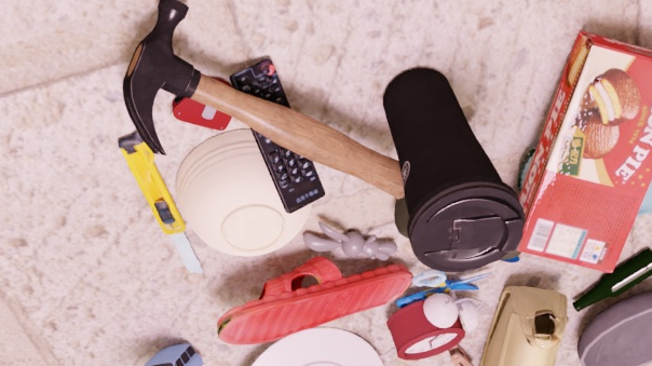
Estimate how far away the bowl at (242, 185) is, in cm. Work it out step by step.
Edges: (195, 147), (272, 252)
Real span parallel to the image plane ≈ 13.8 cm
Span in pixels = √((272 − 195)² + (252 − 147)²) = 130 px
Focal length ≈ 990 px
Distance from the camera = focal length × real span ÷ span in pixels = 990 × 13.8 ÷ 130 = 105.1 cm
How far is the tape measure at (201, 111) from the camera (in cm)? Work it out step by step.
Edges: (172, 104), (228, 125)
Real span parallel to the image plane ≈ 5.9 cm
Span in pixels = √((228 − 172)² + (125 − 104)²) = 60 px
Distance from the camera = focal length × real span ÷ span in pixels = 990 × 5.9 ÷ 60 = 97.3 cm
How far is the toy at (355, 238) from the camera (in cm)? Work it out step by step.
Edges: (304, 231), (393, 255)
Real span parallel to the image plane ≈ 10.7 cm
Span in pixels = √((393 − 304)² + (255 − 231)²) = 92 px
Distance from the camera = focal length × real span ÷ span in pixels = 990 × 10.7 ÷ 92 = 115.1 cm
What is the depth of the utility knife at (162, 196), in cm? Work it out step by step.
Edges: (127, 134), (198, 274)
Real span parallel to the image plane ≈ 17.0 cm
Span in pixels = √((198 − 127)² + (274 − 134)²) = 157 px
Distance from the camera = focal length × real span ÷ span in pixels = 990 × 17.0 ÷ 157 = 107.2 cm
